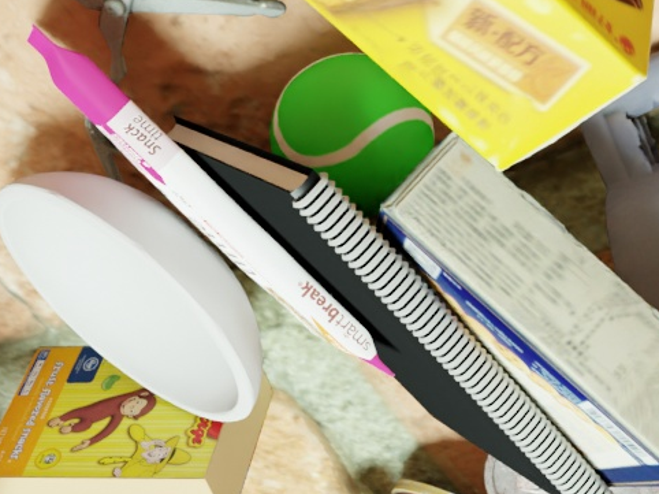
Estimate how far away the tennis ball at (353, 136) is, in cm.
49.8
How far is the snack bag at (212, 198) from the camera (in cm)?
52.1
